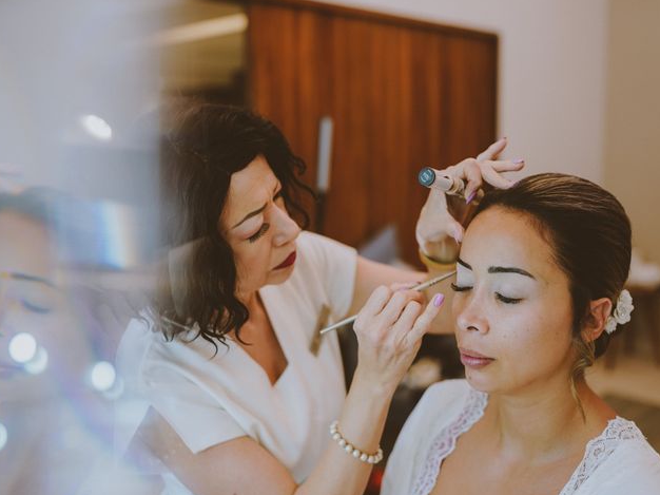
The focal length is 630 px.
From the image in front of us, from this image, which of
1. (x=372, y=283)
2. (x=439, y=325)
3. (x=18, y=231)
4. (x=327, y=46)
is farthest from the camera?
(x=327, y=46)

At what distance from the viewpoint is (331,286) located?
3.88 ft

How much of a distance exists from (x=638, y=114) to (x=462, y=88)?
0.71 meters

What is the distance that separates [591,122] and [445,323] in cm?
36

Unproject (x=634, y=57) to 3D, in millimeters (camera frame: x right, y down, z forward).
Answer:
(357, -223, 735)

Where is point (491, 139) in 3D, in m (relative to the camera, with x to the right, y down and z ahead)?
(0.24, -0.16, 0.93)

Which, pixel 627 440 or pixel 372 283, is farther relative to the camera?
pixel 372 283

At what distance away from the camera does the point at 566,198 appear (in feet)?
2.52

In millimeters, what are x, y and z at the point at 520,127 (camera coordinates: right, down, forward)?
(270, -170, 887)

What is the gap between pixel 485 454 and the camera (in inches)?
38.1

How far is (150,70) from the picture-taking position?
76 centimetres

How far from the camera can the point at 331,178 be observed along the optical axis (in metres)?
1.50

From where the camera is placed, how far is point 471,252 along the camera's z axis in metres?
0.79

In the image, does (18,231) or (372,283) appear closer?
(18,231)

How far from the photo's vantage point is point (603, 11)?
75 cm

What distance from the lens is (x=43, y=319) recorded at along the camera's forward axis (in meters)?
0.63

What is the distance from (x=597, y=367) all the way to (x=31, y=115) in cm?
77

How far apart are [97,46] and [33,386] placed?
14.7 inches

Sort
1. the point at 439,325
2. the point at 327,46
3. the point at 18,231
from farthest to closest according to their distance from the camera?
the point at 327,46
the point at 439,325
the point at 18,231

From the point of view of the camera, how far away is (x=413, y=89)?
1.58 metres

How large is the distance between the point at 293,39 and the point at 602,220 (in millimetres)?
2114

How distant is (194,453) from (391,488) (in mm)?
372

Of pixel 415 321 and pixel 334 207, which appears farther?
pixel 334 207
